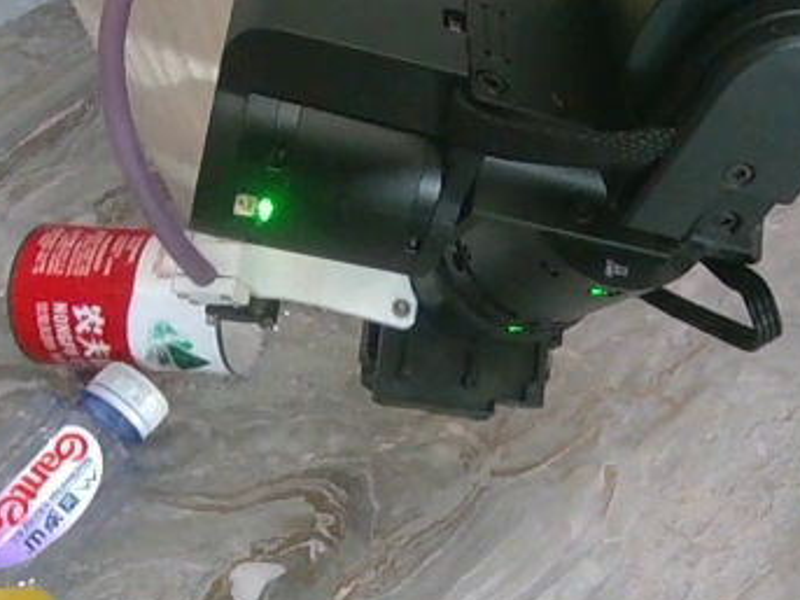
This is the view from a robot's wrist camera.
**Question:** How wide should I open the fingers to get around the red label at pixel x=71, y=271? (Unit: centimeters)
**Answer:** 5.1

